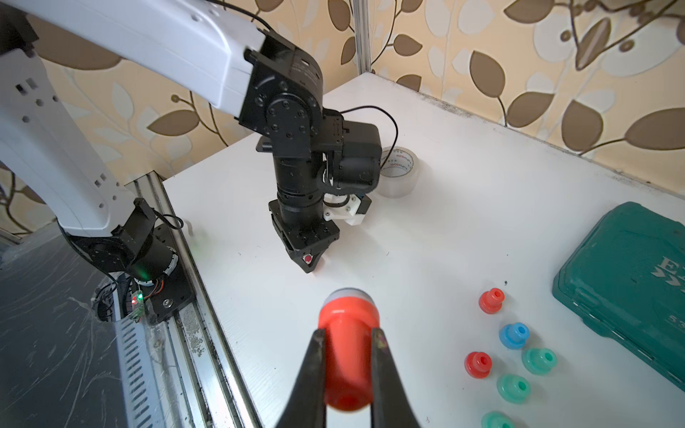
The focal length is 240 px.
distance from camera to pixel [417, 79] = 72.2 cm.
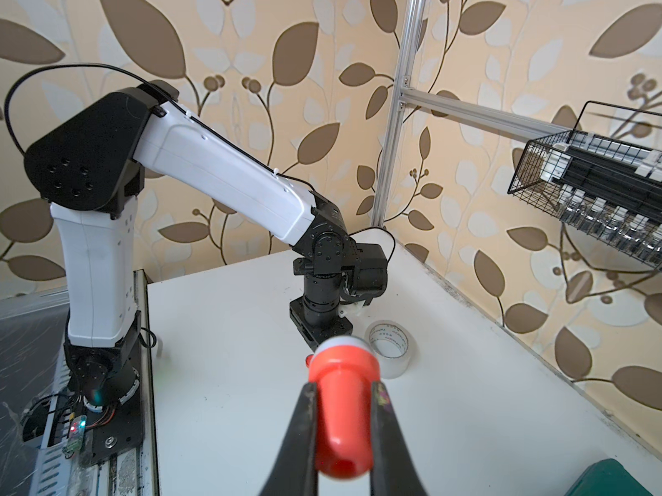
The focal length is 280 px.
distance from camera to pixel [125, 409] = 46.0 cm.
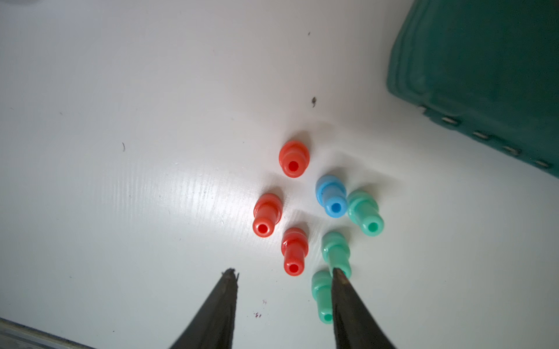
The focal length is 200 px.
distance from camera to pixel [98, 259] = 20.4 cm.
